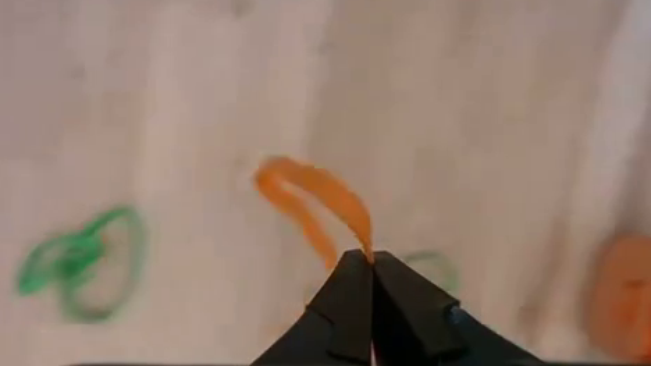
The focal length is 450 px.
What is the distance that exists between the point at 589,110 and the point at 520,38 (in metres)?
0.07

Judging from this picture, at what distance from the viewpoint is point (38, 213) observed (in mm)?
253

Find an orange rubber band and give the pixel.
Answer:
(315, 206)

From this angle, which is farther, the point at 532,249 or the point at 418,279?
the point at 532,249

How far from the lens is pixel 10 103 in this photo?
244mm

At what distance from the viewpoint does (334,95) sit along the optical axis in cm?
27.5

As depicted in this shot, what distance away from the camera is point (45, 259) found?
25.5 centimetres

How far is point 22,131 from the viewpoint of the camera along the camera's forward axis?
0.25m

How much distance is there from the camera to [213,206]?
0.27m

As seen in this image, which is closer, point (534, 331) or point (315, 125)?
point (315, 125)

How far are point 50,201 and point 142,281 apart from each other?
2.69 inches

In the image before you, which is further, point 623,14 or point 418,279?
point 623,14

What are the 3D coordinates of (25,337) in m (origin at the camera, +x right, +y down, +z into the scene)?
(-0.175, 0.090, 0.259)

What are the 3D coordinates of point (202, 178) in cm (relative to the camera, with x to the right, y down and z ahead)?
(-7.2, -0.2, 26.7)

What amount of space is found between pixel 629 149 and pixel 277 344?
0.34 m

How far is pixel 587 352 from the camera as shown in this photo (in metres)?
0.33

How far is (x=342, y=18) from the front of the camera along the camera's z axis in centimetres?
27.0

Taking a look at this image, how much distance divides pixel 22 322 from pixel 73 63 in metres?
0.15
